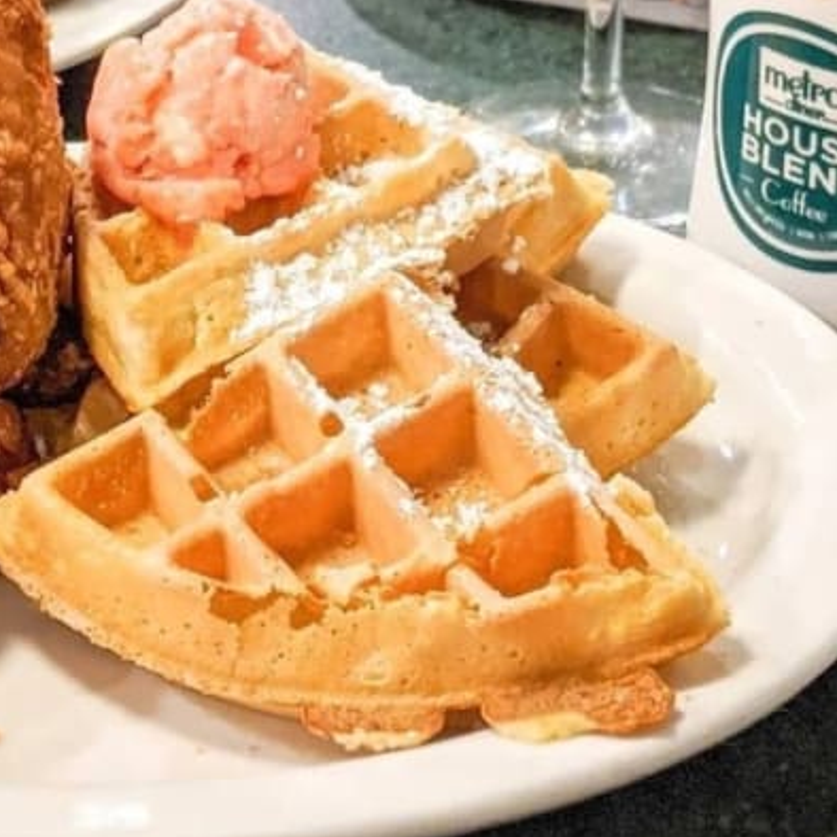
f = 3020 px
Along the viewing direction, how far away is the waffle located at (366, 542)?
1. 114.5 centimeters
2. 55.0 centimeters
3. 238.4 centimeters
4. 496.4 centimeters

2

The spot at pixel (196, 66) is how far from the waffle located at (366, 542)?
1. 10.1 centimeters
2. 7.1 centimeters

1

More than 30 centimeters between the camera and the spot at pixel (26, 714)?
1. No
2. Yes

2

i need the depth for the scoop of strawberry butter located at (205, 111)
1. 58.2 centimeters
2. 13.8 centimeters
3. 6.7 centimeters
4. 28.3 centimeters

1

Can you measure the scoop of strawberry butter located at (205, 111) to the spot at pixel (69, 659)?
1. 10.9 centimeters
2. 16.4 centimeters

1

